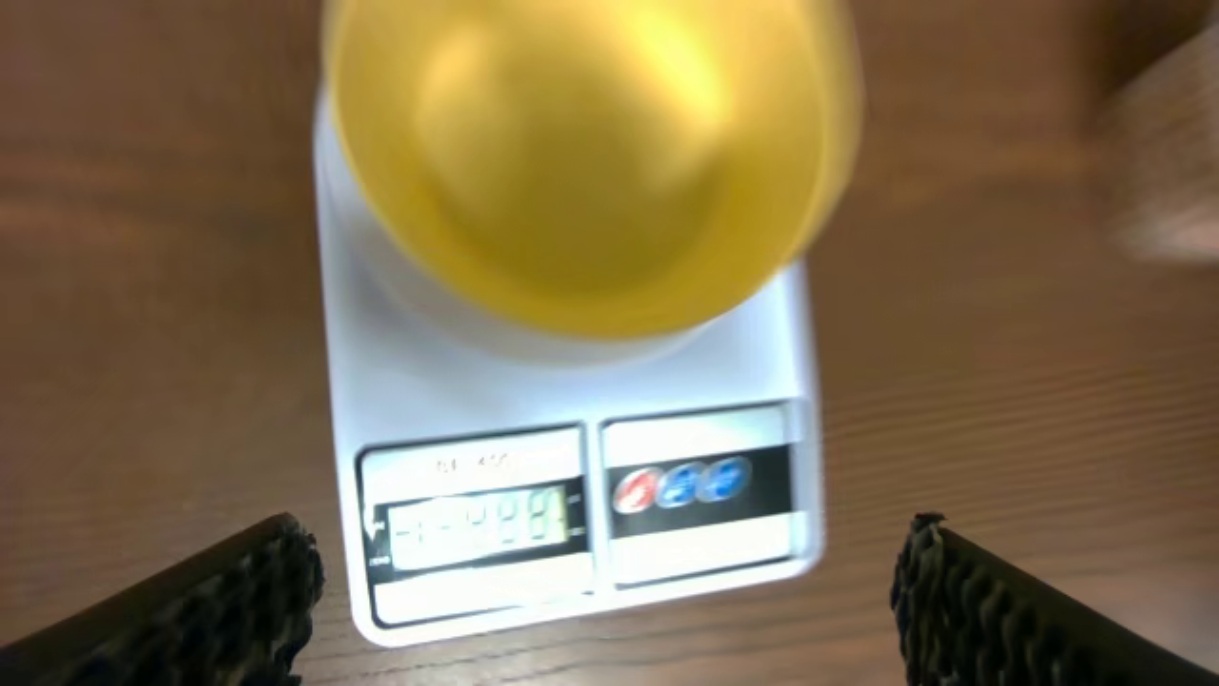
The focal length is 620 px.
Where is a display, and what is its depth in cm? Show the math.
Pixel: (450, 530)
Edge pixels: (390, 540), (565, 511)
Size in pixels = √((565 − 390)² + (540 − 511)²) = 177 px
Real size ≈ 5.2 cm
Distance = focal length × real size / size in pixels = 620 × 5.2 / 177 = 18.2 cm
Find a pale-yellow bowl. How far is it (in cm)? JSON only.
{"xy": [599, 143], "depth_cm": 17.9}
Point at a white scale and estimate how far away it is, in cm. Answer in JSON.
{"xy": [581, 477], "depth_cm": 19.4}
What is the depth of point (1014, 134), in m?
0.265
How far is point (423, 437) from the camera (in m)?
0.183
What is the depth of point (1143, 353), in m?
0.270
